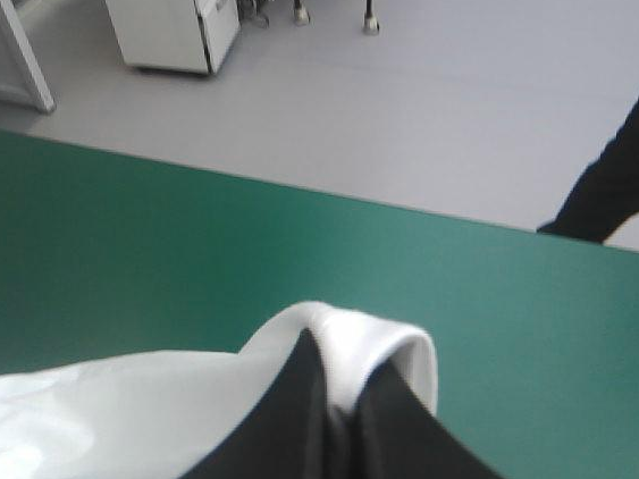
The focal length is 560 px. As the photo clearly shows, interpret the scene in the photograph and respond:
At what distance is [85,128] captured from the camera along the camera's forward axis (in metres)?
2.295

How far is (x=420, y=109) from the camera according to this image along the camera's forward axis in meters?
2.301

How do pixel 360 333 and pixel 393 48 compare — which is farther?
pixel 393 48

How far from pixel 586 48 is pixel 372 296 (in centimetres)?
239.3

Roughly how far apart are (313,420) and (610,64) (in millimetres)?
2829

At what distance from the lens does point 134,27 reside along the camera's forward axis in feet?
7.920

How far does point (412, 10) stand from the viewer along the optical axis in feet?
9.389

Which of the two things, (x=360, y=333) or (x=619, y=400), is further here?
(x=619, y=400)

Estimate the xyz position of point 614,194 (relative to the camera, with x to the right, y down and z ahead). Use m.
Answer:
(0.688, -0.105, 1.300)

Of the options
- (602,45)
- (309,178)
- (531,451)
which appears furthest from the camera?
(602,45)

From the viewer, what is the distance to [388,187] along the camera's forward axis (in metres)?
1.994

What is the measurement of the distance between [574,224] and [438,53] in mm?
1381

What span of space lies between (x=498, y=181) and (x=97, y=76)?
1.814 m

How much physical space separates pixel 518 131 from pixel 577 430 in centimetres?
179.7

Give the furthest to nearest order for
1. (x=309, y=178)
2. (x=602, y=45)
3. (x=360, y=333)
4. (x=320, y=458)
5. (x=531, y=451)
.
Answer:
(x=602, y=45) → (x=309, y=178) → (x=531, y=451) → (x=360, y=333) → (x=320, y=458)

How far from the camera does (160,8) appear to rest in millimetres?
2313

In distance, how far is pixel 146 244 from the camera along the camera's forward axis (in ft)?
2.494

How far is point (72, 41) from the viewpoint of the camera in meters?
2.756

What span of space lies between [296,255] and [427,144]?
4.993 ft

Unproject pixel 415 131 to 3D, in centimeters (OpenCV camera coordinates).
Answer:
(38.3, -43.1, 220.5)

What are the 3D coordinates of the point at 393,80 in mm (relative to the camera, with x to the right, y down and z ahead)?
(326, -705, 2449)

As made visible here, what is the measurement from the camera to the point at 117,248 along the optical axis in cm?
75.7
